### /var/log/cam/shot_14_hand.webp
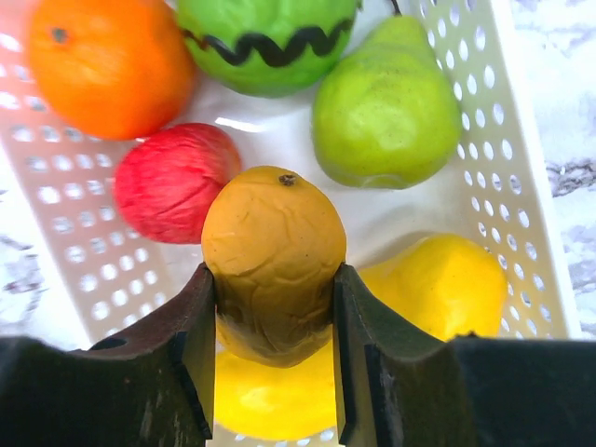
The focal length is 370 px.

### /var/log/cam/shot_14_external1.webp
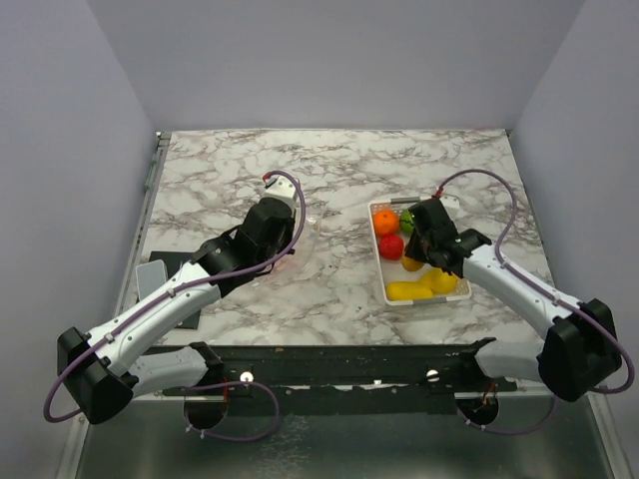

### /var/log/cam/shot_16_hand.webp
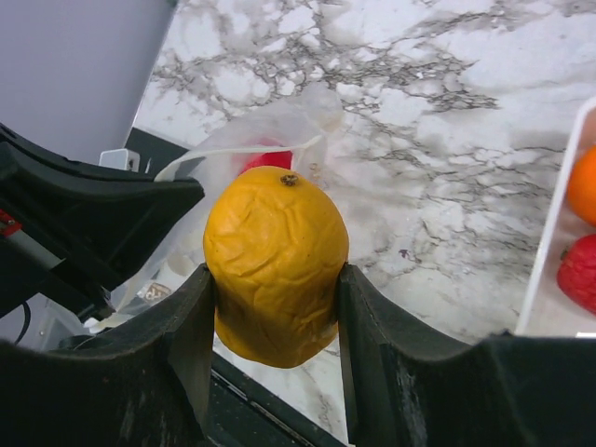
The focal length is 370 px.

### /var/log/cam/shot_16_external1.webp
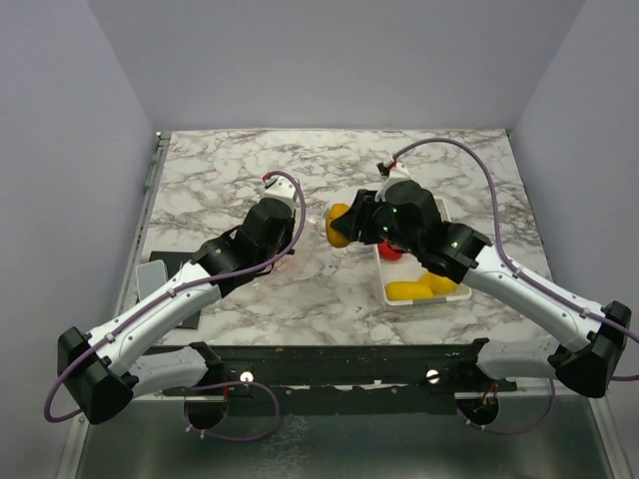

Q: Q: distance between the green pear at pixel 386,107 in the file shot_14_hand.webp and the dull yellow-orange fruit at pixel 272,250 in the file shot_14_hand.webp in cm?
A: 7.9
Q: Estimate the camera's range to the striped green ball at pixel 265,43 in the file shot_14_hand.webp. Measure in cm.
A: 14.1
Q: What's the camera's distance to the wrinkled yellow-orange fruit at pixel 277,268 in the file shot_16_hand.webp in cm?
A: 11.8
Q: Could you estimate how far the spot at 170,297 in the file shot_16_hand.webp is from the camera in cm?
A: 10.4
